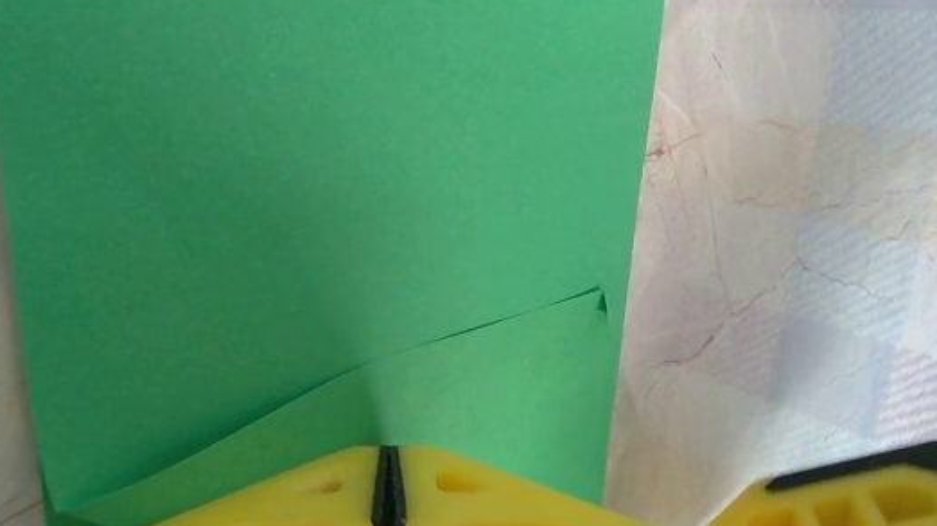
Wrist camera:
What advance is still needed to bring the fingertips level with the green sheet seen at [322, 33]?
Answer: 0.3 in or so.
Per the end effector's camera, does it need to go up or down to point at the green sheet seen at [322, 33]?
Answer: In the picture, up.
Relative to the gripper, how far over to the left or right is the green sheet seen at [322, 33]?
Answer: Close to 0.3 in left.
